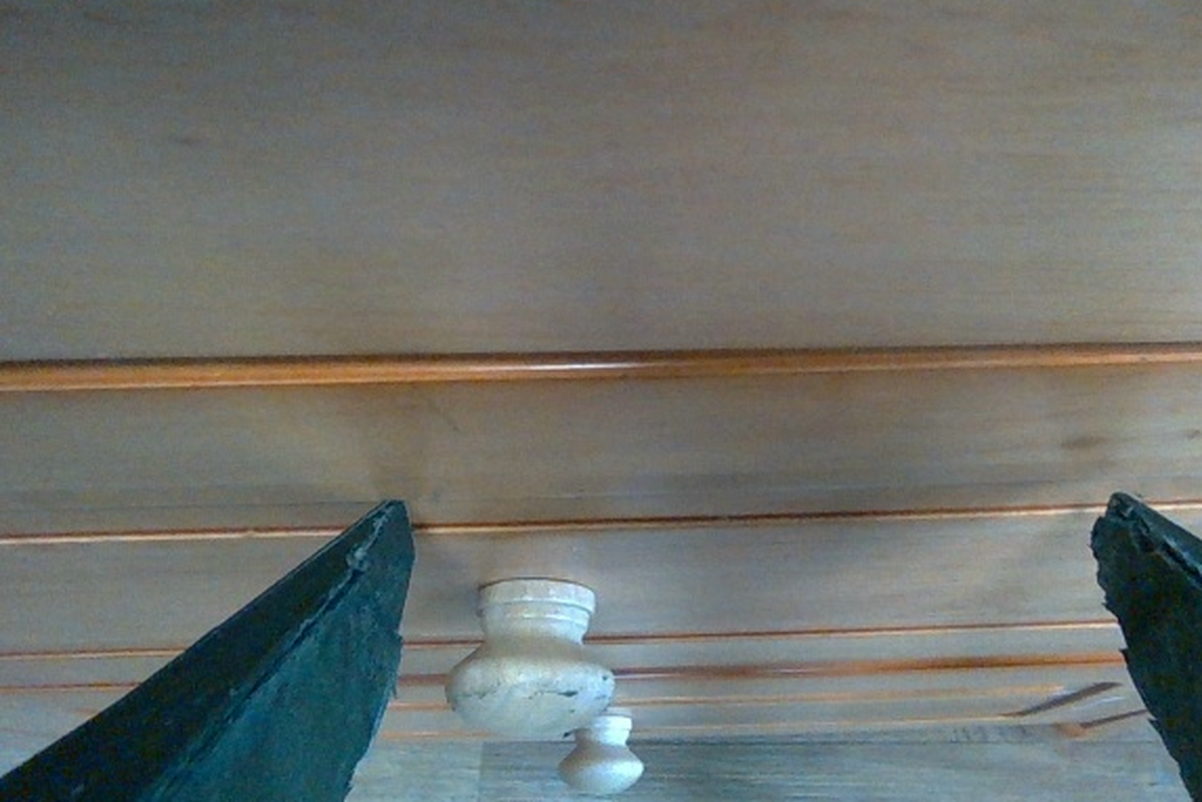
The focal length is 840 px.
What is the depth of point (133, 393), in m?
0.075
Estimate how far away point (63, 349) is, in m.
0.069
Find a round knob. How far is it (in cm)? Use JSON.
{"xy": [533, 653], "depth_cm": 11.4}
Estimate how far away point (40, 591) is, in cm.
12.3
